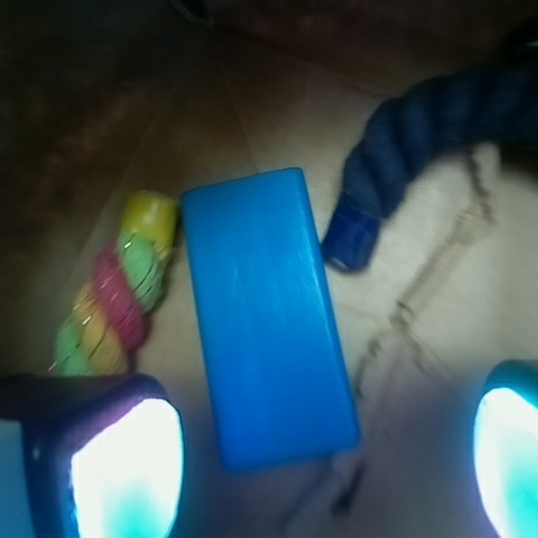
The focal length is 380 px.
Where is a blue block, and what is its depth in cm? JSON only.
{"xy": [279, 390], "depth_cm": 8.8}
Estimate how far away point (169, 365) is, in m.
0.10
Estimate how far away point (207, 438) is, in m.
0.10
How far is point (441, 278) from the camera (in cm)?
10.5
